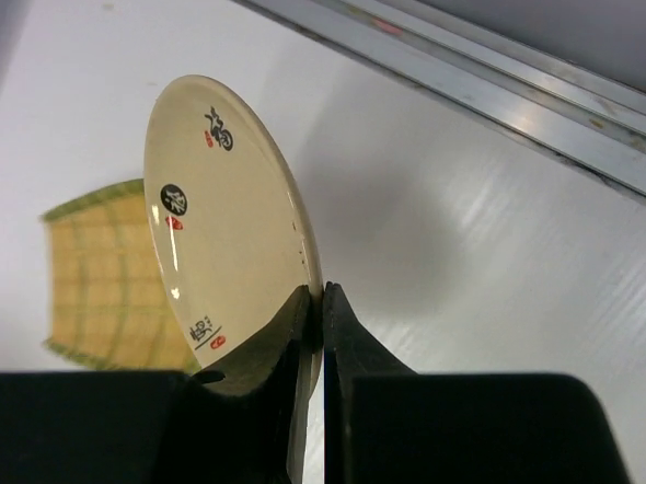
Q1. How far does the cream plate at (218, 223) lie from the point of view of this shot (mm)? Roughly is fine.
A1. 211mm.

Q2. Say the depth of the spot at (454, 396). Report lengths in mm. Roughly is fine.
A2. 33mm.

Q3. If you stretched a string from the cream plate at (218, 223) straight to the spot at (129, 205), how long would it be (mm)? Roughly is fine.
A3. 200mm.

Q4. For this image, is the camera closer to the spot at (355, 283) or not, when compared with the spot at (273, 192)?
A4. No.

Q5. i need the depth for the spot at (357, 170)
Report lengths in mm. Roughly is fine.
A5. 311mm.

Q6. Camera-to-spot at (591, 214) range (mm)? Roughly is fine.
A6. 248mm.

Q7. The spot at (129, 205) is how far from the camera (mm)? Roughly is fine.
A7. 374mm.

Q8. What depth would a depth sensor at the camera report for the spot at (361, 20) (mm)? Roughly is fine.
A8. 322mm.

